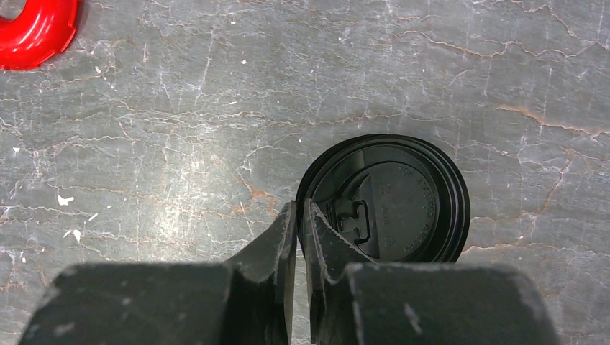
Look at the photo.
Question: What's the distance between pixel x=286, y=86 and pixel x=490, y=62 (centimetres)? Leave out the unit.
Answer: 13.4

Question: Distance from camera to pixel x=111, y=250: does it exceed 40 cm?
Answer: no

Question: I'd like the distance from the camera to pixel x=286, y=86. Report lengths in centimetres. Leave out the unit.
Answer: 20.4

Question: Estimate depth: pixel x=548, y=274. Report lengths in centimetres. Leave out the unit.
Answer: 21.2

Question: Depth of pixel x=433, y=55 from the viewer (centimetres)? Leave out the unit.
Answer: 20.1

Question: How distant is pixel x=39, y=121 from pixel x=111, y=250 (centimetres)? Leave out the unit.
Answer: 9.9

